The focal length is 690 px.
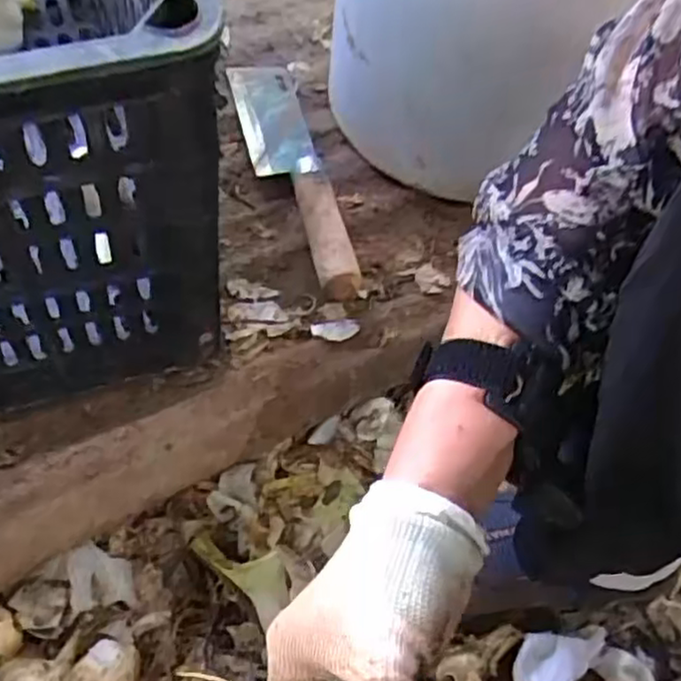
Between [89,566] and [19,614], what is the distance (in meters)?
0.05

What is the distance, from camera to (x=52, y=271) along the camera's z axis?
0.36 m

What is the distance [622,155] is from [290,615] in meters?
0.23

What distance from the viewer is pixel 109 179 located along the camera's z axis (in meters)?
0.32

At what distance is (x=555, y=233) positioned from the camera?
32.1 cm

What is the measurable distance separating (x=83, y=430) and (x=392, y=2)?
343mm

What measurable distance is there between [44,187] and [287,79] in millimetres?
388

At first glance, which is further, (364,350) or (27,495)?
(364,350)

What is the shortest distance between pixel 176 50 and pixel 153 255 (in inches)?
4.86

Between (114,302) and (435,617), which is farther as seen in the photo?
(114,302)

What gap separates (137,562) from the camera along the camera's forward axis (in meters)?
0.47

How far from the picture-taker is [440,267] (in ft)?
1.84

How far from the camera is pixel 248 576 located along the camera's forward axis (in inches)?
17.41

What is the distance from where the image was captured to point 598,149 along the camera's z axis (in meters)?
0.32

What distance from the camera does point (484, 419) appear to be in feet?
0.97

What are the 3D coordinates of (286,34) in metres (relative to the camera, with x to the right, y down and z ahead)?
(-0.055, -0.267, 0.705)

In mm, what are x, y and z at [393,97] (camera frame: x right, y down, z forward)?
(34, -168, 563)

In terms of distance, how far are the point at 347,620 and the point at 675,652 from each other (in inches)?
14.23

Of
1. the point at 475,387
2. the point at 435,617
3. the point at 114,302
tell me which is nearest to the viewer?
the point at 435,617

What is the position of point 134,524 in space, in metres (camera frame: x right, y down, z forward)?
(-0.149, 0.135, 0.471)

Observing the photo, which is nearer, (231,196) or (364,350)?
(364,350)

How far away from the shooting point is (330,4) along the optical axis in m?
0.76

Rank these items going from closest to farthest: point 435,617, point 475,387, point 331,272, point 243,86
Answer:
point 435,617 < point 475,387 < point 331,272 < point 243,86
